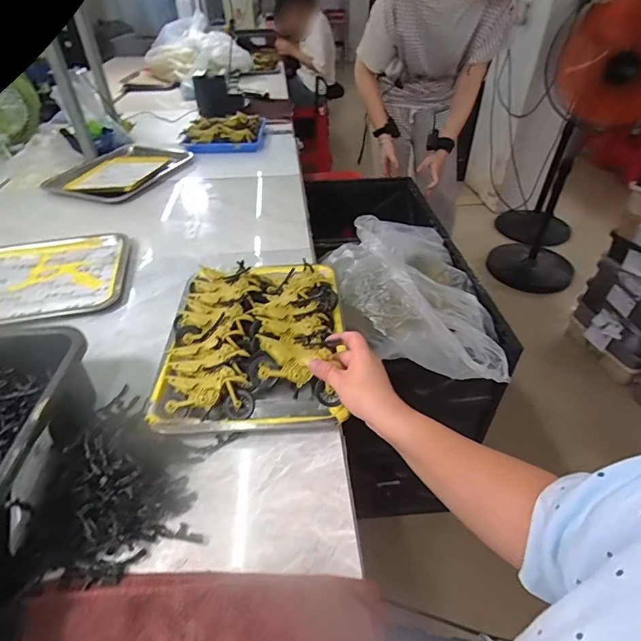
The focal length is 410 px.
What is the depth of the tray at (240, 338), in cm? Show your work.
Edge pixels: (146, 414), (350, 414)
Actual size: about 30.1 cm
Apparent size = 350 - 146 = 204 px
Depth = focal length * actual size / apparent size = 410 * 30.1 / 204 = 60.5 cm
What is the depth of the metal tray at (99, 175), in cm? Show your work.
Edge pixels: (40, 186), (192, 155)
Actual size: about 44.7 cm
Apparent size = sqrt((192 - 40)^2 + (186 - 155)^2) = 155 px
Depth = focal length * actual size / apparent size = 410 * 44.7 / 155 = 118.2 cm
